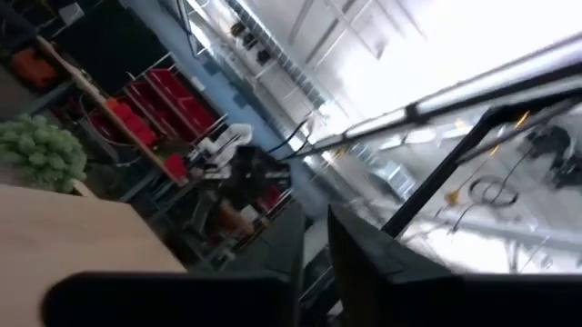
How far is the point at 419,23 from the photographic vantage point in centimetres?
208.6

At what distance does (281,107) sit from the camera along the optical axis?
4.141 metres

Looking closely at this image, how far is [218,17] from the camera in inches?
156.97

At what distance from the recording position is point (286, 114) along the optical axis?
13.701 feet

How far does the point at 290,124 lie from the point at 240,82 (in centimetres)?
92.8

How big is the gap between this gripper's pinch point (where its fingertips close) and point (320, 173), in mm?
4408

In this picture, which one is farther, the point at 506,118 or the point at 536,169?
the point at 536,169

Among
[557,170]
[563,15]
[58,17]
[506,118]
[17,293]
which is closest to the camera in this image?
[17,293]

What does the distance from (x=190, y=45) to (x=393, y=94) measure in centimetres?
292.5

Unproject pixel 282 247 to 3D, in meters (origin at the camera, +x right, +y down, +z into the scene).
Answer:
(-0.002, 0.019, 0.069)

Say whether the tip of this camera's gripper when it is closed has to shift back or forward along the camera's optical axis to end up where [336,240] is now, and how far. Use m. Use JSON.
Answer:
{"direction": "back", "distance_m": 0.019}

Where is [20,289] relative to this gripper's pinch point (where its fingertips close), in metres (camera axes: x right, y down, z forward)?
(-0.202, 0.067, 0.096)

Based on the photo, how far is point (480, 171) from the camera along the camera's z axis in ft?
8.428

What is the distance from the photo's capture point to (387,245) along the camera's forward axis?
0.232ft

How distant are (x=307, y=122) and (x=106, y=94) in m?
2.355

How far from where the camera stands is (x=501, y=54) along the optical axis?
1.828 m

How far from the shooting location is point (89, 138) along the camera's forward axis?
338.1 centimetres

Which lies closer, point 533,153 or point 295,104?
point 533,153

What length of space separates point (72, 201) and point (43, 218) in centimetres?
7.7

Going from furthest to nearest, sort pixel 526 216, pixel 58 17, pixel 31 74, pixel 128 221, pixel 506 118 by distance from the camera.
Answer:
pixel 31 74 > pixel 58 17 > pixel 526 216 > pixel 506 118 > pixel 128 221

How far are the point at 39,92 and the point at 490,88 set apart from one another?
451.4 centimetres

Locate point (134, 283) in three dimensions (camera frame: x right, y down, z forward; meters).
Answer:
(-0.019, 0.014, 0.034)

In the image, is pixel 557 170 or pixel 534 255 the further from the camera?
pixel 534 255

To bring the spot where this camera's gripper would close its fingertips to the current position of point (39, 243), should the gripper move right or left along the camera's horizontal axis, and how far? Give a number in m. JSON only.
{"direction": "left", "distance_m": 0.231}

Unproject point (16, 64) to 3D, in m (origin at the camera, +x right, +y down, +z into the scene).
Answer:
(-3.101, -1.156, 3.281)

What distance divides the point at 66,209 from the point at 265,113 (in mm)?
4084

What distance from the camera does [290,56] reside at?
10.968ft
